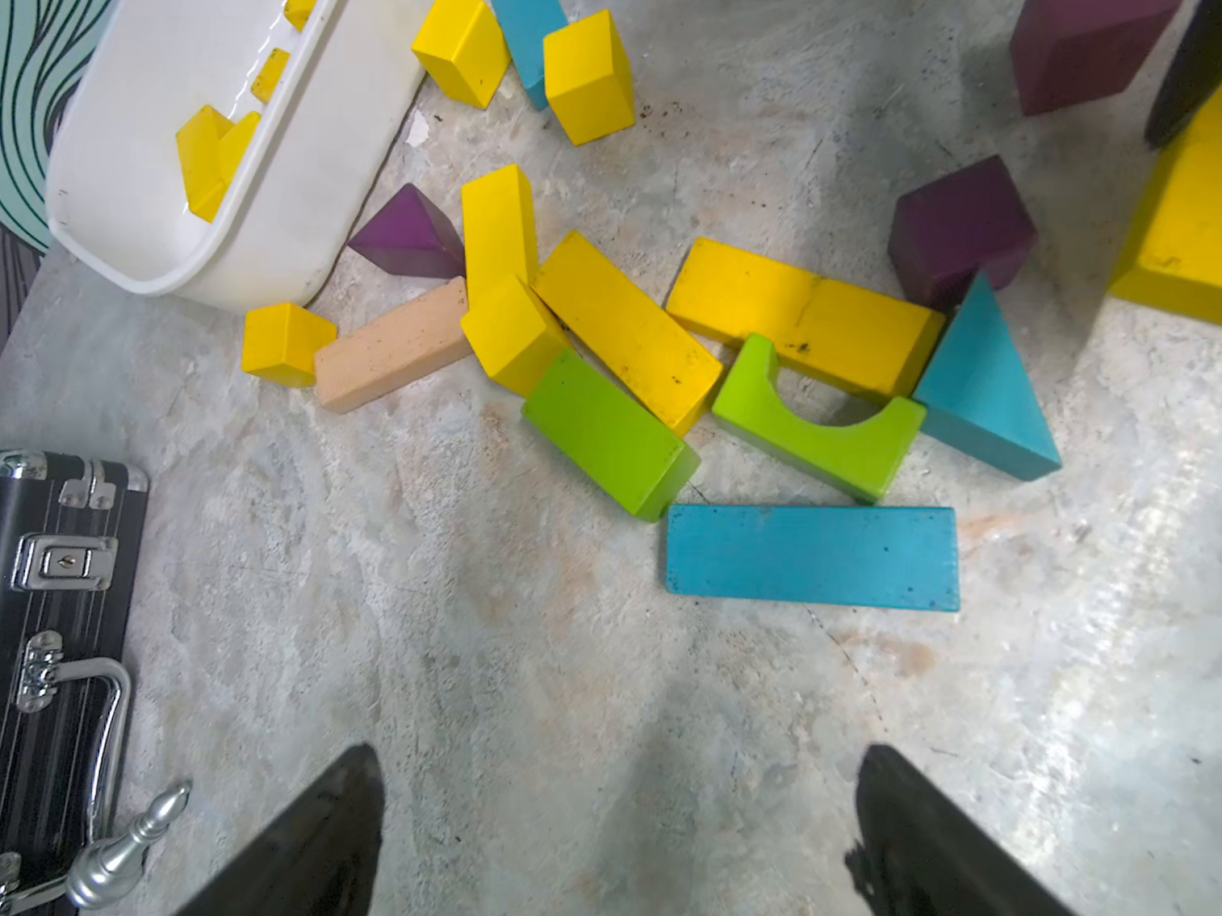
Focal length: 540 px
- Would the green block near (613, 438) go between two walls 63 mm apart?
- Yes.
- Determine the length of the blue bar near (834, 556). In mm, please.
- 89 mm.
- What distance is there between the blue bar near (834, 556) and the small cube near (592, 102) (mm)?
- 195 mm.
